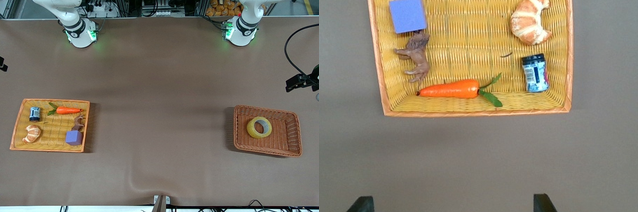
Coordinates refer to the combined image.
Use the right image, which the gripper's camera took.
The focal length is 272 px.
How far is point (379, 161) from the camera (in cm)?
65.2
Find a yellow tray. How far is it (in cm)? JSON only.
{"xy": [378, 37], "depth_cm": 53.0}
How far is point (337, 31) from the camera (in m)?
0.59
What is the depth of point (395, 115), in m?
0.56
